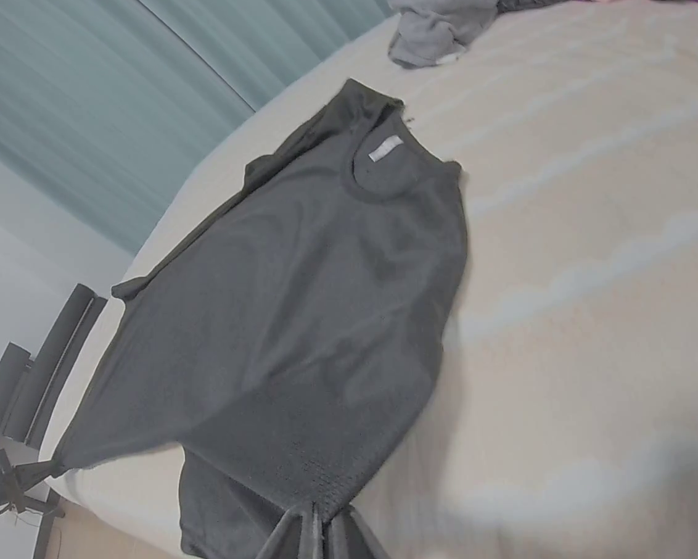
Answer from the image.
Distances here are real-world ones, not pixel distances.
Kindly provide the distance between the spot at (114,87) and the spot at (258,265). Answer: 1.97 metres.
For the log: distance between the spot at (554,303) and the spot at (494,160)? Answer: 0.12 metres.
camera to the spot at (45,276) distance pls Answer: 1.73 metres.
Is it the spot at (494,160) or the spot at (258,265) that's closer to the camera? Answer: The spot at (494,160).
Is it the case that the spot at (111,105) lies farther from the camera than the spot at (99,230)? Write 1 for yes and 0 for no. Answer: 0
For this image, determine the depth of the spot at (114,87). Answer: 1.40 metres.
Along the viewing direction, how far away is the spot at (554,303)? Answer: 0.12 metres.
